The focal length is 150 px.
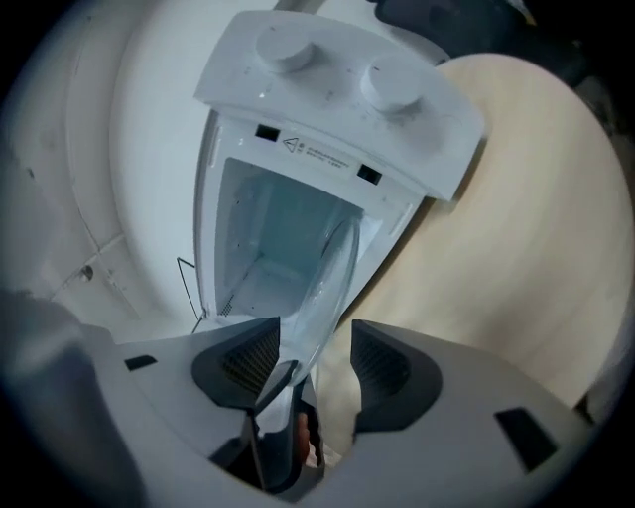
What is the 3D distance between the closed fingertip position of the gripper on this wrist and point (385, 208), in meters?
0.13

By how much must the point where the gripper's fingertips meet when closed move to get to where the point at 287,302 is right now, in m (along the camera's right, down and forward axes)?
(-0.072, 0.083, 0.272)

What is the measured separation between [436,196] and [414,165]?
0.143ft

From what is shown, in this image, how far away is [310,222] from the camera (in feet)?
1.37

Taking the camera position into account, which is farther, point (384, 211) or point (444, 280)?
point (384, 211)

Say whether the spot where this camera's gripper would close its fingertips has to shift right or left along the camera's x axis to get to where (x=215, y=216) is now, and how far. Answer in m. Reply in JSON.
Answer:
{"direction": "left", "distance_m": 0.112}

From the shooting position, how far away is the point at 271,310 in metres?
0.34

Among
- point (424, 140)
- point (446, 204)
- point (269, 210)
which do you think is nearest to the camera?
point (424, 140)

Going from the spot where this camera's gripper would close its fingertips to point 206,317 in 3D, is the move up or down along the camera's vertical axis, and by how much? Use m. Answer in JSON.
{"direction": "down", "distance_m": 0.082}

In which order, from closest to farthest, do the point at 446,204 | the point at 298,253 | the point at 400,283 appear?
the point at 446,204
the point at 400,283
the point at 298,253

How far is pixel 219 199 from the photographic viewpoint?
0.482 feet

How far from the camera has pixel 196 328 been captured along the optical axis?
217mm

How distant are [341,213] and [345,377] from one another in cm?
34.8

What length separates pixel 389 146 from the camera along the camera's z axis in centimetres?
9.5

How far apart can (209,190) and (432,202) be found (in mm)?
248

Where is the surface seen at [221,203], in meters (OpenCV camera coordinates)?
(-0.112, -0.054, 0.154)

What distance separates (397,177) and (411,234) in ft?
0.24

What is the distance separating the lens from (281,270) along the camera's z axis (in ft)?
1.53

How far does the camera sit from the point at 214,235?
16.6cm

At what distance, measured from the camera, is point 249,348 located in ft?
0.20

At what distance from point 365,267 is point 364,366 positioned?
0.390 feet

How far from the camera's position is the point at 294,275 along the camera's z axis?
47.1 centimetres

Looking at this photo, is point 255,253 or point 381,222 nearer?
point 381,222

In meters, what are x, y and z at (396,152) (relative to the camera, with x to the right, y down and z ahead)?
(0.062, -0.077, 0.097)

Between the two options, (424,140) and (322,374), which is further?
(322,374)

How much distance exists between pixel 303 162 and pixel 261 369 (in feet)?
0.53

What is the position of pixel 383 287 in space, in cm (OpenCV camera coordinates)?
(8.8, 4.9, 18.6)
